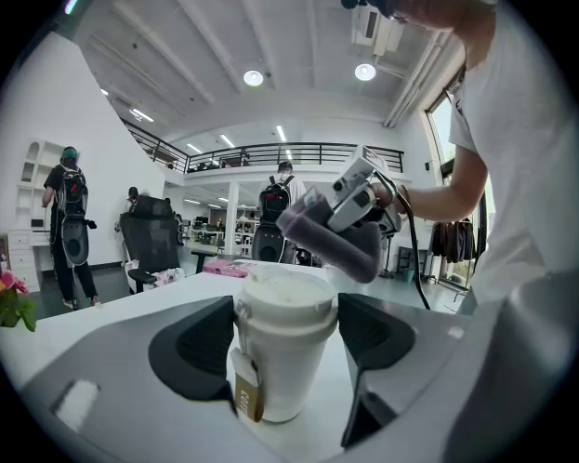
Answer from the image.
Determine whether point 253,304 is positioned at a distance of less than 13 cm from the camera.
yep
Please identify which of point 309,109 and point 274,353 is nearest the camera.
point 274,353
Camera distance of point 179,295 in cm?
36.4 cm
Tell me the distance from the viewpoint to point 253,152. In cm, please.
437.9 cm
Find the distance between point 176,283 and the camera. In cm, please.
43.6 cm
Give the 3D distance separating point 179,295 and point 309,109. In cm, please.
550.7 cm
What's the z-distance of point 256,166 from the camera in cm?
393.0 cm
